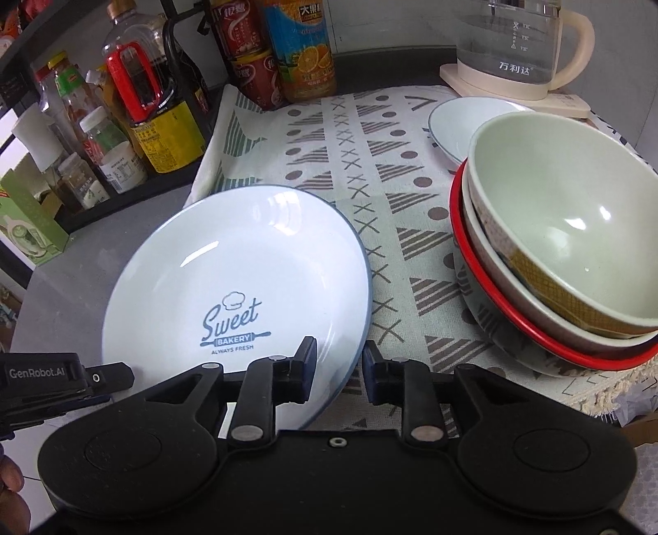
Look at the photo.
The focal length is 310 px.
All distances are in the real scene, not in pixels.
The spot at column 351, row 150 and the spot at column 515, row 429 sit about 303 mm from each other.
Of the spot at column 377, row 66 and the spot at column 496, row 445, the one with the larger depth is the spot at column 377, row 66.
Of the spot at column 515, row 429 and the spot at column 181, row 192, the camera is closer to the spot at column 515, row 429.
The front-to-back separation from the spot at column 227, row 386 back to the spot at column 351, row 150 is 219 mm.
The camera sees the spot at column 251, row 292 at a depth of 194 mm.
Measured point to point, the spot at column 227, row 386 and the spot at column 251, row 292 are 111 mm apart.
